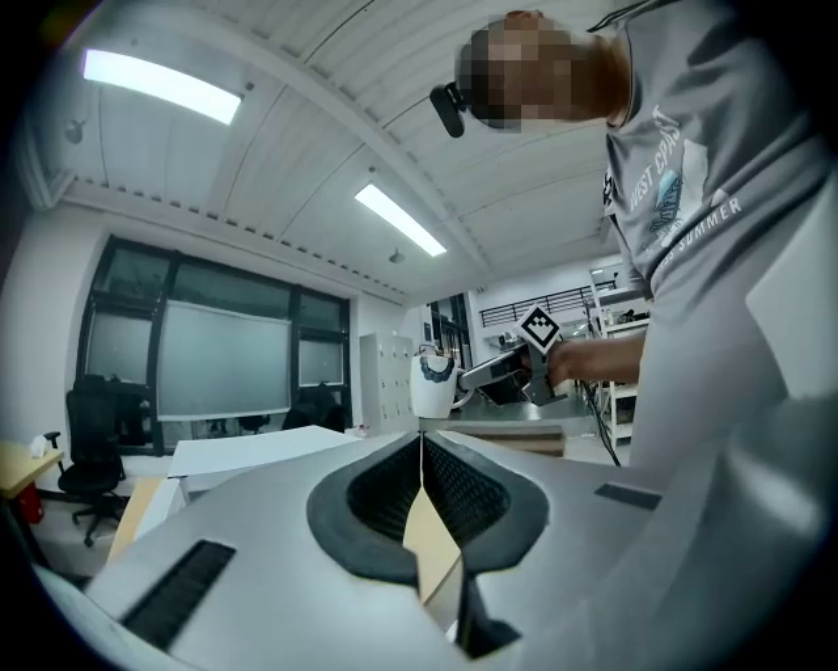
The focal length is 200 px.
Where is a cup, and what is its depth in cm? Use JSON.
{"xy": [435, 384], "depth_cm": 28.9}
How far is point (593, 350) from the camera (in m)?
0.266
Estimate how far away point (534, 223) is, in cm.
220.7
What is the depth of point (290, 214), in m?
1.737
